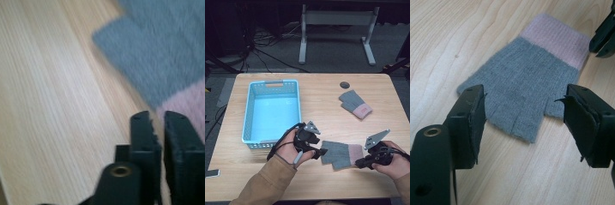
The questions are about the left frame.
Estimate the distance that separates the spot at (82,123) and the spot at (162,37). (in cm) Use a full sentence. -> The spot at (82,123) and the spot at (162,37) sit about 7.0 centimetres from each other.
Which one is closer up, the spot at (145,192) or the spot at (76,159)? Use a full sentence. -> Of the spot at (145,192) and the spot at (76,159), the lower depth value goes to the spot at (145,192).
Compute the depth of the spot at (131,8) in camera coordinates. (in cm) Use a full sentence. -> The camera's distance to the spot at (131,8) comes out to 15.8 centimetres.
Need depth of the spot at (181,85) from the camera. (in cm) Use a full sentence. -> The distance between the lens and the spot at (181,85) is 12.9 centimetres.
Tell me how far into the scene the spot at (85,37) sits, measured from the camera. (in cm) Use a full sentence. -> From the look of it, the spot at (85,37) is 16.6 centimetres from the camera.
